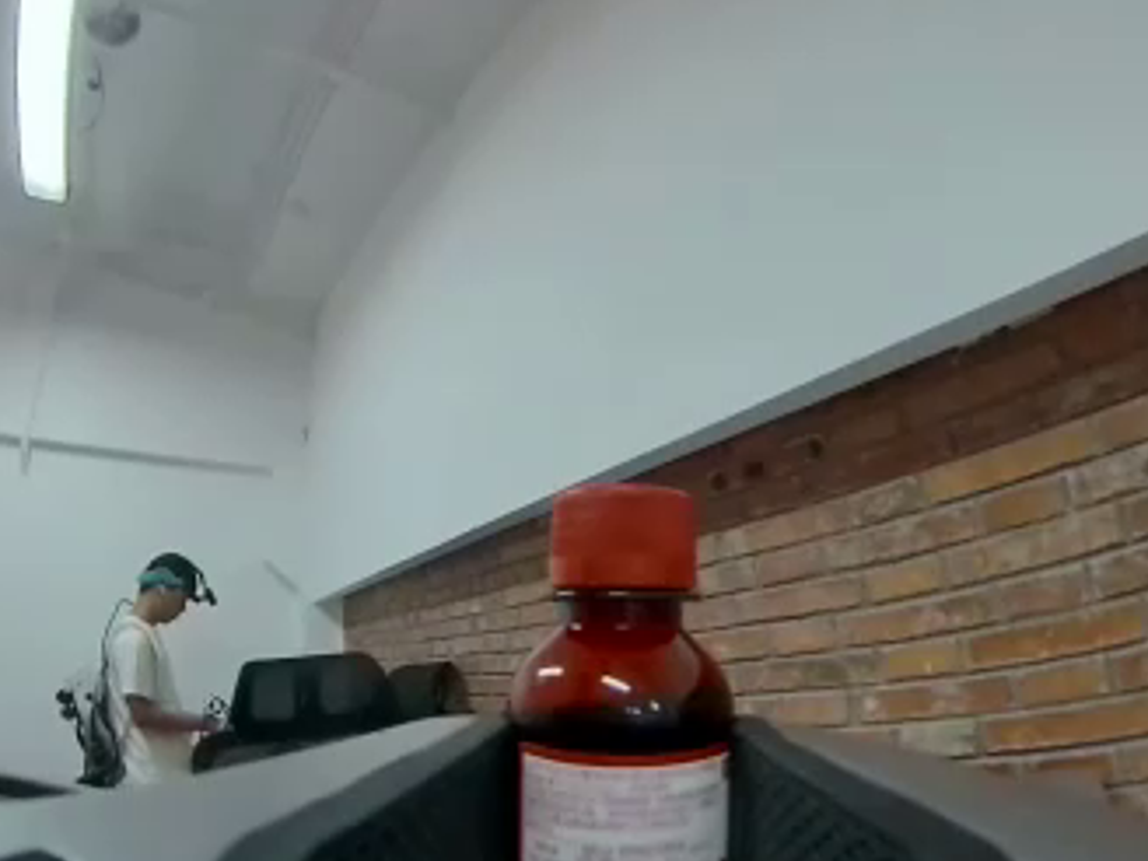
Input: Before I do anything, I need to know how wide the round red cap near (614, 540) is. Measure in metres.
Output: 0.022 m.
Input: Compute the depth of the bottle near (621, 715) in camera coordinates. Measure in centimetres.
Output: 9.7 cm.
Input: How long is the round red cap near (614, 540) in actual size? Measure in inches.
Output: 1.2 in.
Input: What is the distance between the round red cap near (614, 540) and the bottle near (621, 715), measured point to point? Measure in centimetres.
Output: 3.5 cm.
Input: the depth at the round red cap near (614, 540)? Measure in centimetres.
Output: 10.8 cm.
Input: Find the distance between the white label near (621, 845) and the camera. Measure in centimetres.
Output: 8.9 cm.
